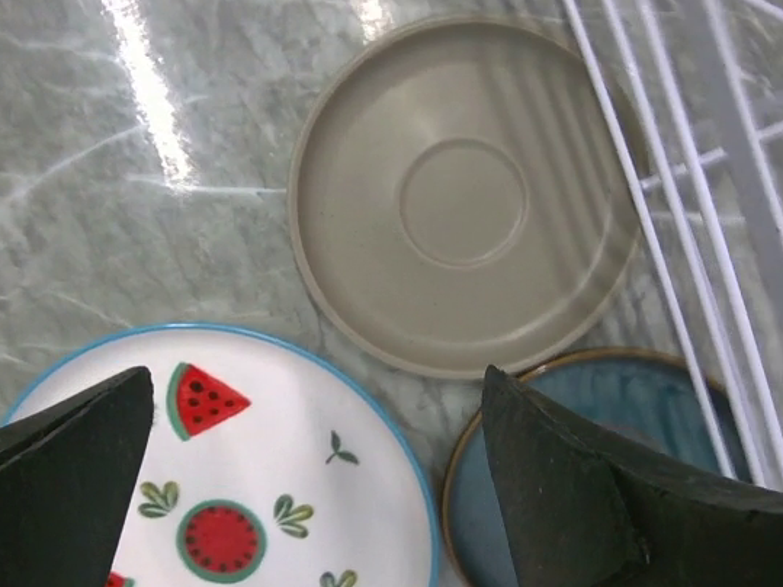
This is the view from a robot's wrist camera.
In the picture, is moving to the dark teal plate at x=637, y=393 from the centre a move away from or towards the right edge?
Towards.

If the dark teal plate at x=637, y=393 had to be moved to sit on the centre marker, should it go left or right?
Left.

